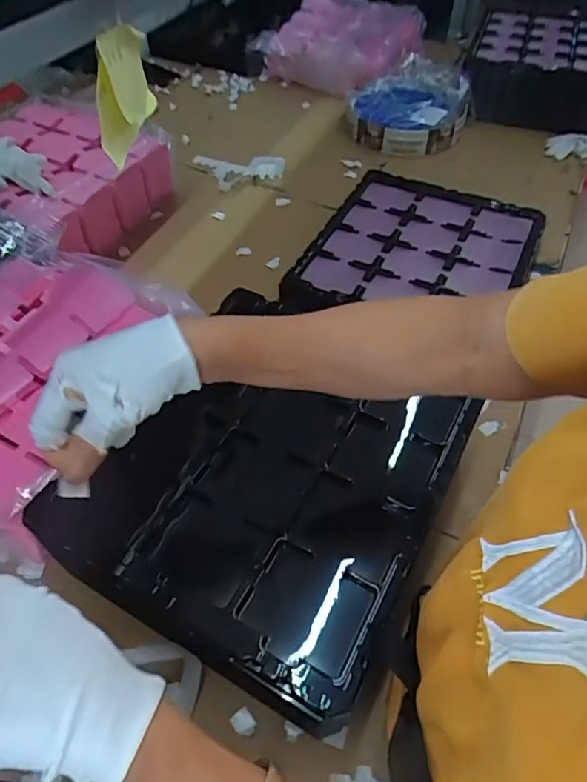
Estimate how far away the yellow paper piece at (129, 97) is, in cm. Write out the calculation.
Edges: (104, 31), (120, 171)
Real size ≈ 11.3 cm
Apparent size = √((120 − 104)² + (171 − 31)²) = 141 px
Focal length ≈ 520 px
Depth = focal length × real size / apparent size = 520 × 11.3 / 141 = 41.7 cm
